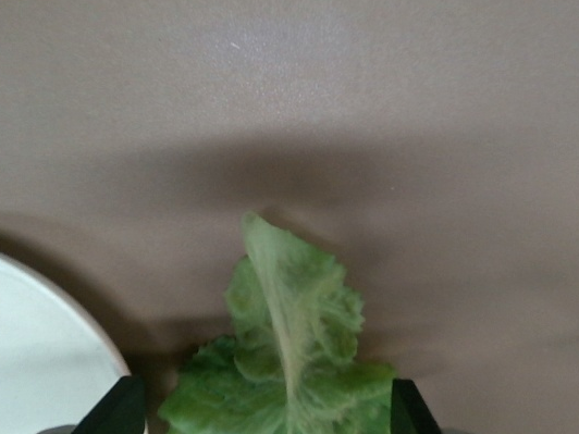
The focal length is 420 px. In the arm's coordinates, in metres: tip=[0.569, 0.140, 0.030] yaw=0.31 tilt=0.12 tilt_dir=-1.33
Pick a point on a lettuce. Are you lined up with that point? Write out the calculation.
Lettuce: pixel (273, 412)
Where the gripper would land: (275, 356)
Gap right in the image ≈ -0.002 m
Gap up in the image ≈ -0.028 m
Image right, in the arm's axes = (cos(yaw), sin(yaw)) = (cos(0.31), sin(0.31)) = (0.952, 0.305)
Image up, in the arm's axes = (-sin(yaw), cos(yaw)) = (-0.305, 0.952)
Move = gap right × image right + gap up × image up = -0.002 × (0.952, 0.305) + (-0.028) × (-0.305, 0.952) = (0.007, -0.027) m
Target = tip + move = (0.569, 0.140) + (0.007, -0.027) = (0.576, 0.113) m
Distance to move = √(0.007² + (-0.027)²) = 0.028 m
Lined up (within 0.02 m)? 0.028 ≥ 0.02, so no
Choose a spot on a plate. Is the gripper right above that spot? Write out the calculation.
Plate: pixel (32, 361)
Where the gripper would land: (275, 356)
Gap right in the image ≈ -0.118 m
Gap up in the image ≈ -0.008 m
Image right, in the arm's axes = (cos(yaw), sin(yaw)) = (cos(0.31), sin(0.31)) = (0.952, 0.305)
Image up, in the arm's axes = (-sin(yaw), cos(yaw)) = (-0.305, 0.952)
Move = gap right × image right + gap up × image up = -0.118 × (0.952, 0.305) + (-0.008) × (-0.305, 0.952) = (-0.110, -0.044) m
Target = tip + move = (0.569, 0.140) + (-0.110, -0.044) = (0.459, 0.096) m
Distance to move = √((-0.110)² + (-0.044)²) = 0.118 m
Lined up (within 0.02 m)? 0.118 ≥ 0.02, so no
